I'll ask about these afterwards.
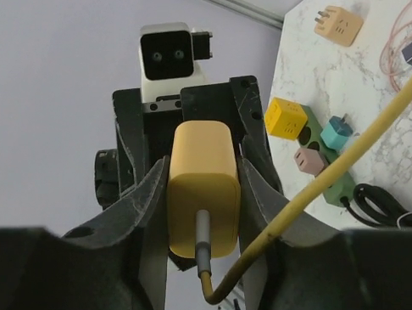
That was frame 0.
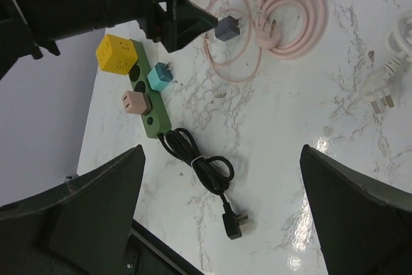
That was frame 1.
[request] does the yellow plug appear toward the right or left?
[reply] Left.
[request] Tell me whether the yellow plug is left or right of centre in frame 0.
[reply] Right.
